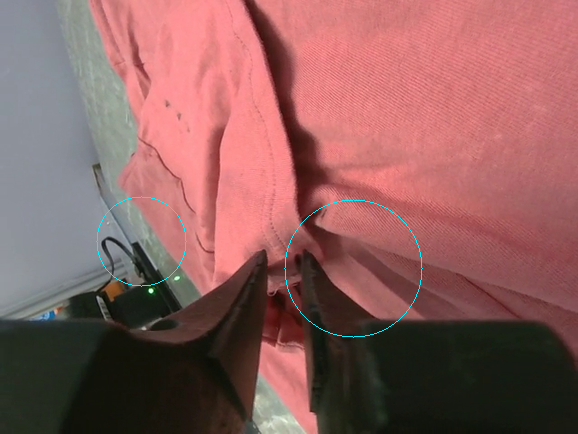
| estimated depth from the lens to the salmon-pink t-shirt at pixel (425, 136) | 9 centimeters. |
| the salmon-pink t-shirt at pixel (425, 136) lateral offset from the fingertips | Right: 4 centimeters. |
